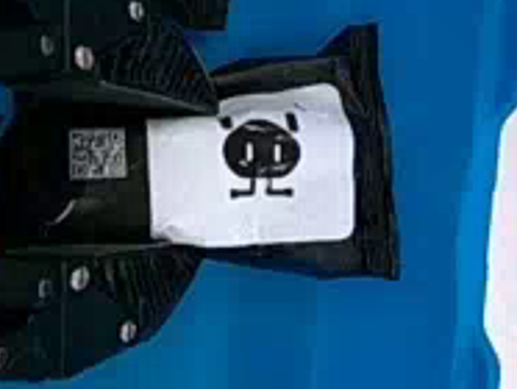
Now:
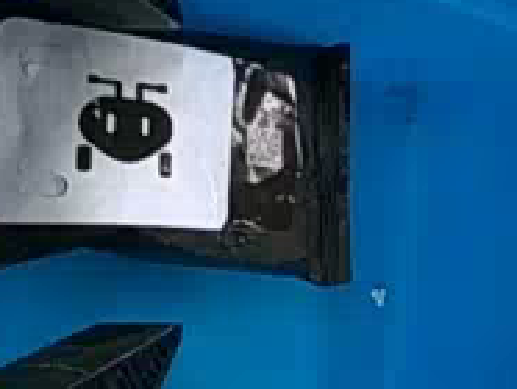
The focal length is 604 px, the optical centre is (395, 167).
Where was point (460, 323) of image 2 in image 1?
[398, 120]
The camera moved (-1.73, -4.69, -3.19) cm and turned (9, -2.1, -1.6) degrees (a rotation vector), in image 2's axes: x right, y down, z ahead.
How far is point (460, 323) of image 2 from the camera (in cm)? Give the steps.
In image 1: (398, 120)
Lens distortion: small
Corrected for the turn = (398, 120) rotated by (-9, 2.1, 1.6) degrees = (420, 215)
Parallax in y = 215 - 323 = -108 px
Pixels from centre = 215 - 167 = 48 px
Depth = (focal length * move down - pixels from centre * move ahead) / parallax = (604 * (-4.69) - 48 * (-3.19)) / (-108) = (-2832.76 - (-153.12)) / (-108) = -2679.64 / (-108) = 24.8 cm
